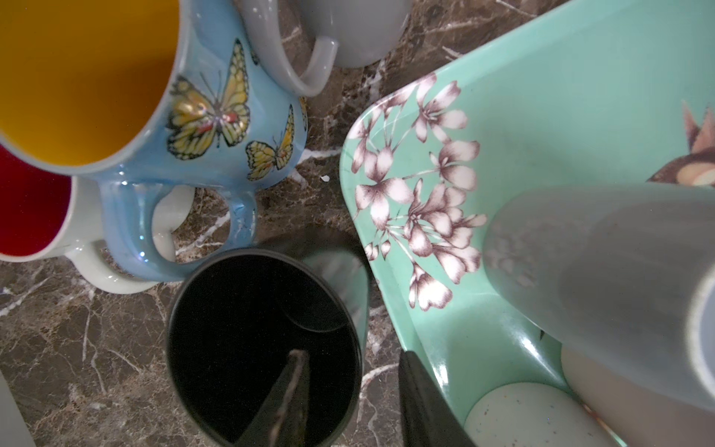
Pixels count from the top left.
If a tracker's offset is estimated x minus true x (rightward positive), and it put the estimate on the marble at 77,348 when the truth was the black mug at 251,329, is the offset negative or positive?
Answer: Negative
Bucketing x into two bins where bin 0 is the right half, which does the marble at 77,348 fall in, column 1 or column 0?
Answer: Column 1
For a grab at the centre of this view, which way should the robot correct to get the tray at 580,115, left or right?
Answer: Right
